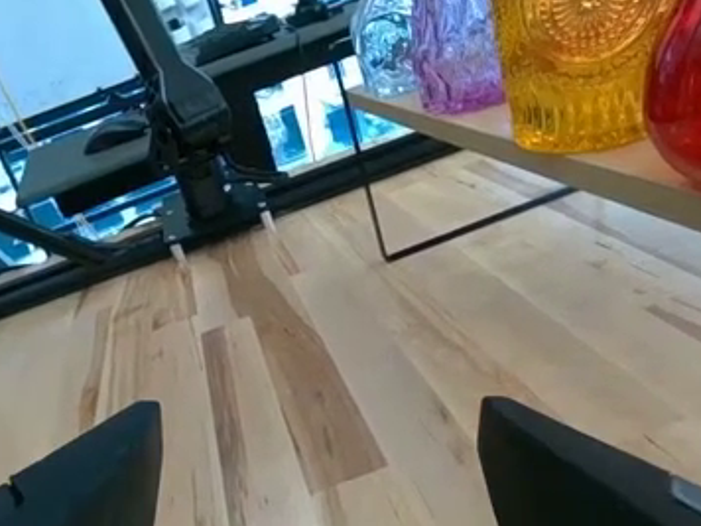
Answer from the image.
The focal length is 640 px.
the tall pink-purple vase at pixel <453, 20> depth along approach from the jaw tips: 25.2 centimeters
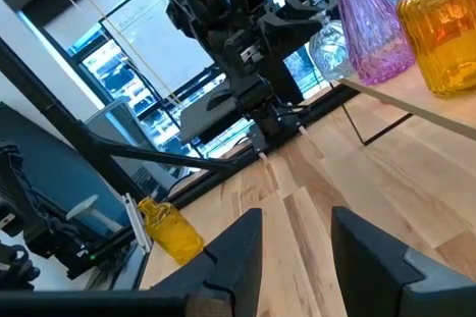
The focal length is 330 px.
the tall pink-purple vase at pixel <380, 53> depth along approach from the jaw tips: 25.5 centimeters
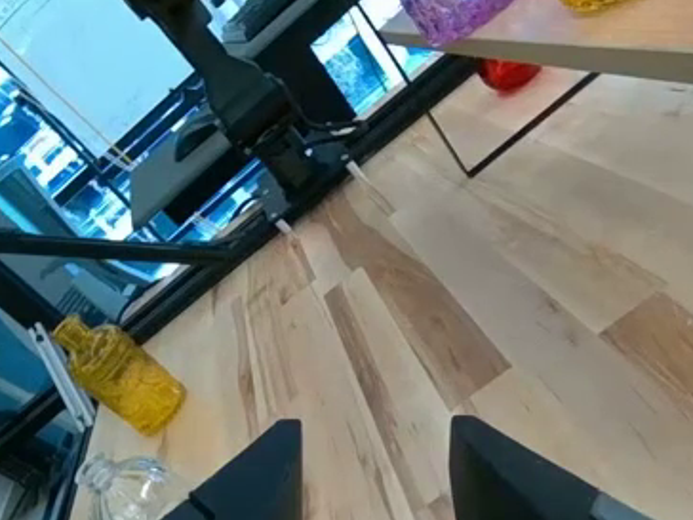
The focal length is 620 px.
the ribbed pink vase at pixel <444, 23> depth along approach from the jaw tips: 28.4 centimeters
